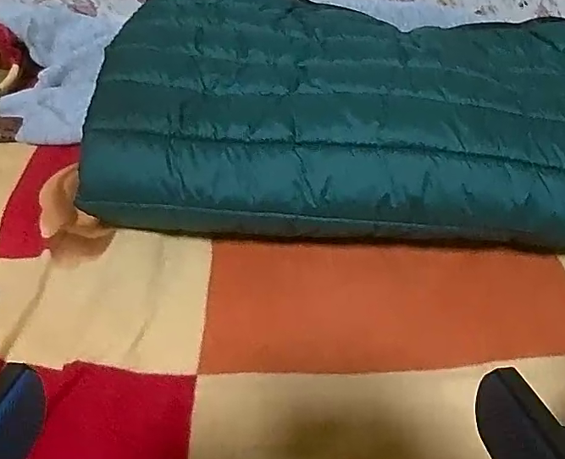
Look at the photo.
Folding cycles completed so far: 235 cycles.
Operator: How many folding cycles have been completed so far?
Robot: 235 cycles
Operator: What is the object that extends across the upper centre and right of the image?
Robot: A folded green quilted item
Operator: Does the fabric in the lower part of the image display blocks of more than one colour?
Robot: Yes, the fabric displays blocks of several colours.
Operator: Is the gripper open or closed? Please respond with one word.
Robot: Open
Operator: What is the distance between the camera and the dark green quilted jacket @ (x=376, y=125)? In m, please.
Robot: 0.311 m
